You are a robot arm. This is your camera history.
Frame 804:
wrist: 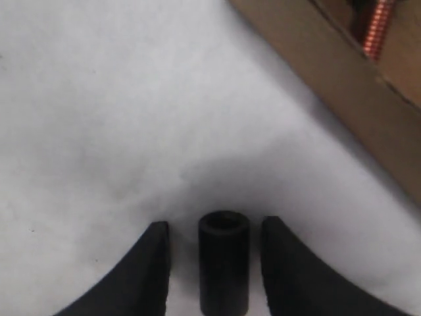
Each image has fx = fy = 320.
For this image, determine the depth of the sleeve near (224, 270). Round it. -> I'd estimate 10 centimeters.
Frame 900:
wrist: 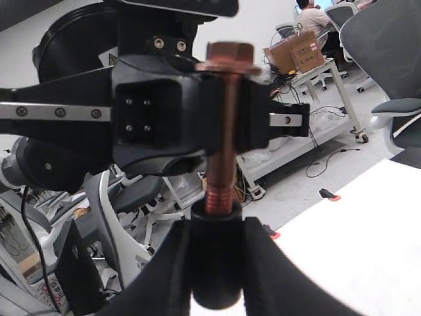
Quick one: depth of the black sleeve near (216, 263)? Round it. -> Estimated at 10 centimeters.
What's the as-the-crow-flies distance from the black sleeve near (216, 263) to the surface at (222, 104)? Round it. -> 5 centimeters
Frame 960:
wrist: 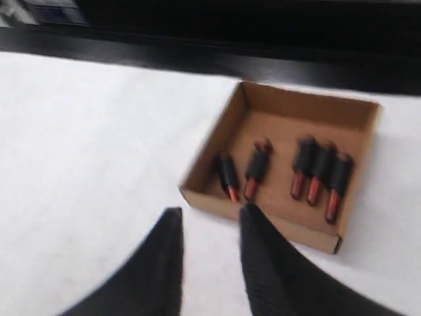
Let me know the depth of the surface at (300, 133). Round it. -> The depth is 43 centimeters.
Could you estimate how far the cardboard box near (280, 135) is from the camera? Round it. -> 44 centimeters or so.
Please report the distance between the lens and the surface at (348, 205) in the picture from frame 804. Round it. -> About 13 centimeters from the camera.
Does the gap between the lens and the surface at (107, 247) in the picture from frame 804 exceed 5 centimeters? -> Yep
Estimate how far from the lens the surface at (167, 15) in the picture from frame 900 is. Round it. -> Roughly 18 centimeters.
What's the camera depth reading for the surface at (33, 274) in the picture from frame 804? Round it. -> 12 centimeters.
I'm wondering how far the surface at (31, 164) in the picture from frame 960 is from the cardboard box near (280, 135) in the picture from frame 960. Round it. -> Close to 39 centimeters.
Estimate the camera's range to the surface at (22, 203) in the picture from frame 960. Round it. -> It's 47 centimeters away.
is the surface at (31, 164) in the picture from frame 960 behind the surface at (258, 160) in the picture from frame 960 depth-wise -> Yep
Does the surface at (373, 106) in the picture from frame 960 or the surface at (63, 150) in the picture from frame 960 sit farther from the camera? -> The surface at (63, 150) in the picture from frame 960 sits farther back.
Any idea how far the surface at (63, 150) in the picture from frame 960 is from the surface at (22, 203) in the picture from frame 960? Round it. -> I'd say 10 centimeters.
